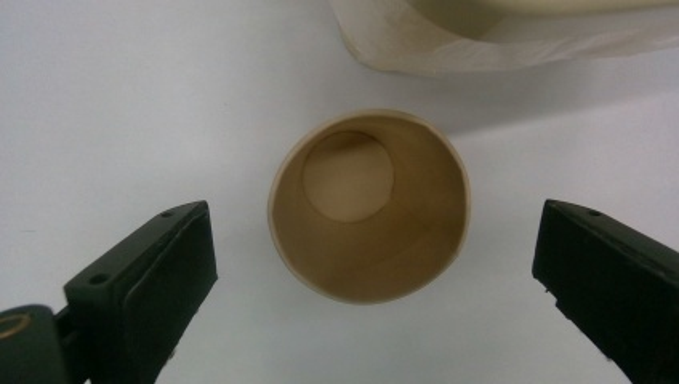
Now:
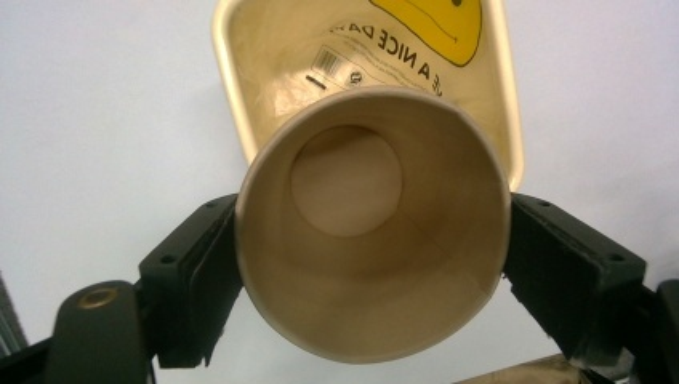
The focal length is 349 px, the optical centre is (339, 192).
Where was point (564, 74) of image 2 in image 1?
out of view
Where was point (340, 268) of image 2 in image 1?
moved
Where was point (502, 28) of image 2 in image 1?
out of view
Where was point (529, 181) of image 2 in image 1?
out of view
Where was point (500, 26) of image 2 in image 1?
out of view
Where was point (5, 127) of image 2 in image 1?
out of view
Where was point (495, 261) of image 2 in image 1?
on the gripper
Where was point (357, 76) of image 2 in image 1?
out of view
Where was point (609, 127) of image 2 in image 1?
out of view
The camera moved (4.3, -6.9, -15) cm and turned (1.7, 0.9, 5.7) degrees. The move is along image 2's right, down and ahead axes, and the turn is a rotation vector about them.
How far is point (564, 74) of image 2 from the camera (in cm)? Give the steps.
Match in image 1: out of view, so can't triangulate
Depth by eye ≈ 35.2 cm
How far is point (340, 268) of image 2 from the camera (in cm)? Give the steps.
Match in image 1: it moved, so can't triangulate
Depth by eye ≈ 12.2 cm
